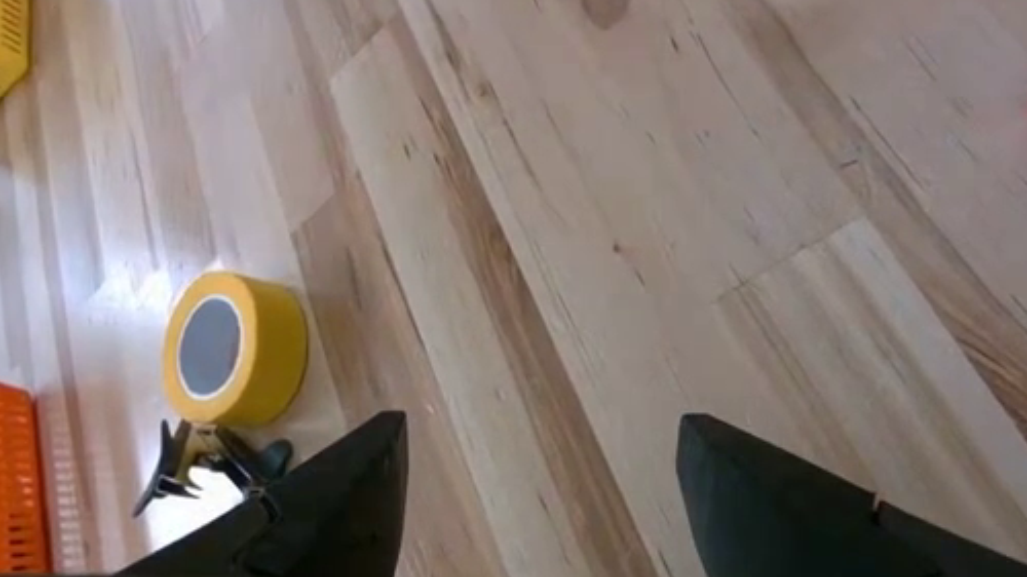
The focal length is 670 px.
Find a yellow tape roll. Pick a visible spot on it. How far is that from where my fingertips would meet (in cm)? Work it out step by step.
Where the fingertips would meet: at (547, 458), depth: about 11.0 cm
Yellow tape roll: at (237, 335), depth: about 25.4 cm
Ahead = object depth - fingertip depth = 25.4 - 11.0 = 14.4 cm
Right of the fingertips: about -10.5 cm
Down from the fingertips: about -2.1 cm
Straight-line distance = sqrt(ahead^2 + right^2 + down^2) = sqrt(14.4^2 + (-10.5)^2 + (-2.1)^2) = 17.9 cm
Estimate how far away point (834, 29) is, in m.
0.172
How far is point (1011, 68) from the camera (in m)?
0.150
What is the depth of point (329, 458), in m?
0.087
